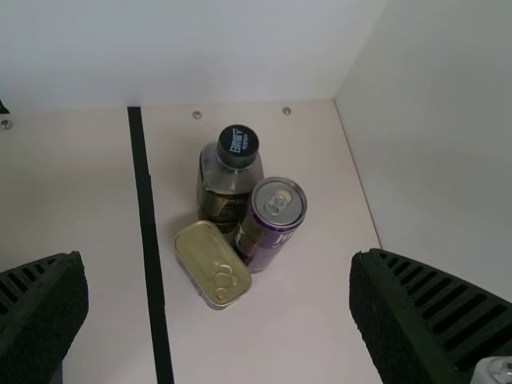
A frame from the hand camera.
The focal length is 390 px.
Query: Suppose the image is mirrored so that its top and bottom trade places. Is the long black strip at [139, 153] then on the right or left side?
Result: left
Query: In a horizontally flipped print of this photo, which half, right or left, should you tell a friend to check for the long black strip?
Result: right
